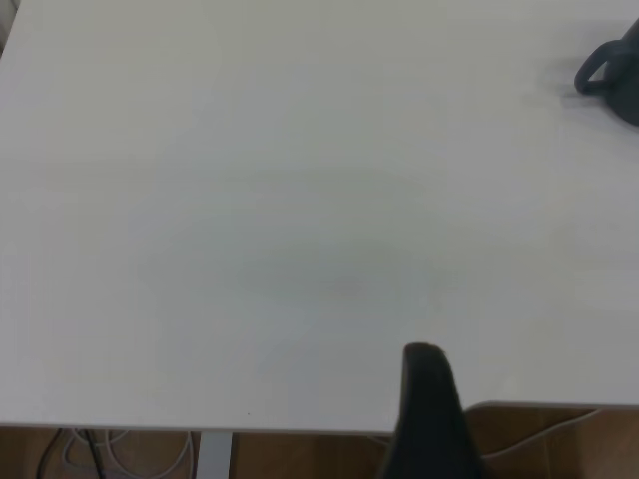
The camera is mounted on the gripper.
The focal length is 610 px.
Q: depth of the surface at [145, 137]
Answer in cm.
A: 54.9 centimeters.
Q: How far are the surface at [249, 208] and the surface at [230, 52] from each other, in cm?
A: 17.5 centimeters.
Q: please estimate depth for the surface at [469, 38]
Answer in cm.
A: 60.6 centimeters.
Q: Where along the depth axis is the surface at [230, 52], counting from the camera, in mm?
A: 594 millimeters.
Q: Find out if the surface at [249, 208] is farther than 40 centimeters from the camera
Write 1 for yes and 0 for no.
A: 1
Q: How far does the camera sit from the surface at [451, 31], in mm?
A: 610 millimeters.
